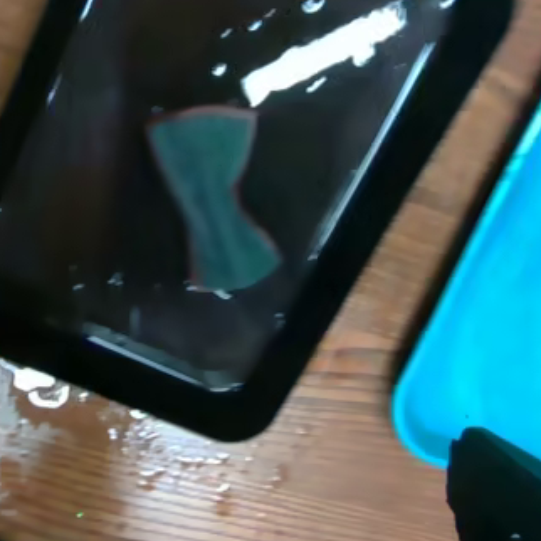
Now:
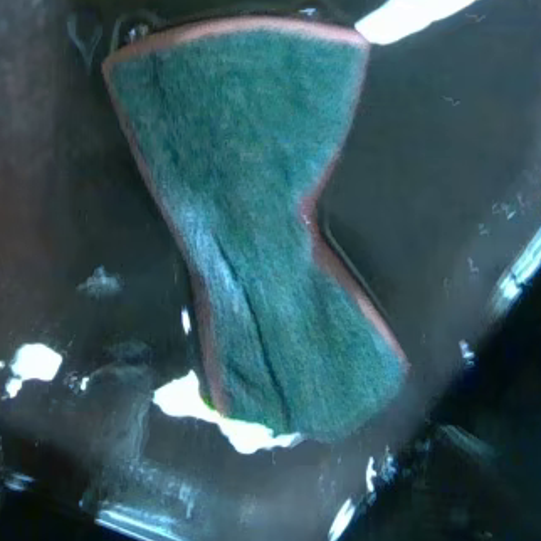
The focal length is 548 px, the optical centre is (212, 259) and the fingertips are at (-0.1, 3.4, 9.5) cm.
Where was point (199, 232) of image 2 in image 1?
[187, 198]
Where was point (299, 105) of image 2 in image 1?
[227, 144]
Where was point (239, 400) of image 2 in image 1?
[202, 277]
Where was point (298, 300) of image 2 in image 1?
[232, 227]
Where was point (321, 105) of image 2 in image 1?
[236, 143]
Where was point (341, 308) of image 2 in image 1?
[249, 231]
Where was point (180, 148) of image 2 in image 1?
[179, 163]
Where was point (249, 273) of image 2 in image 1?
[210, 215]
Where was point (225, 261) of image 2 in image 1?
[199, 210]
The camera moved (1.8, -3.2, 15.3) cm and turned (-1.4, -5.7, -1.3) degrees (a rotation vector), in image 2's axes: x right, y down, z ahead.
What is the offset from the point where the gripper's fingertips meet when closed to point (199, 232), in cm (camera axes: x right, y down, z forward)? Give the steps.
Same point in image 1: (187, 198)
Lens distortion: small
With the camera's turn undone = (187, 198) rotated by (1.4, 5.7, 1.3) degrees = (243, 184)
Disparity in y = 184 - 232 = -48 px
Pixels from centre = 184 - 259 = -75 px
Depth = (focal length × move down - pixels from centre × move ahead) / disparity = (548 × (-3.2) - (-75) × 15.3) / (-48) = (-1753.6 - (-1147.5)) / (-48) = -606.1 / (-48) = 12.6 cm
Right of the camera = (x - centre x) × depth / focal length = (199 - 212) × 12.6 / 548 = -0.3 cm
Down from the camera = (y - centre y) × depth / focal length = (232 - 259) × 12.6 / 548 = -0.6 cm
Offset = (right, down, depth) - fingertips = (-0.3, -0.6, 12.6) - (-0.1, 3.4, 9.5) = (-0.2, -4.0, 3.1) cm
Between the fingers? no
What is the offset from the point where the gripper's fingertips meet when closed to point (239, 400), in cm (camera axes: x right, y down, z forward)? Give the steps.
Same point in image 1: (202, 277)
Lens distortion: small
With the camera's turn undone = (202, 277) rotated by (1.4, 5.7, 1.3) degrees = (256, 264)
Disparity in y = 264 - 400 = -136 px
Pixels from centre = 264 - 259 = 5 px
Depth = (focal length × move down - pixels from centre × move ahead) / disparity = (548 × (-3.2) - 5 × 15.3) / (-136) = (-1753.6 - 76.5) / (-136) = -1830.1 / (-136) = 13.5 cm
Right of the camera = (x - centre x) × depth / focal length = (239 - 212) × 13.5 / 548 = 0.7 cm
Down from the camera = (y - centre y) × depth / focal length = (400 - 259) × 13.5 / 548 = 3.5 cm
Offset = (right, down, depth) - fingertips = (0.7, 3.5, 13.5) - (-0.1, 3.4, 9.5) = (0.8, 0.1, 4.0) cm
Between the fingers? no
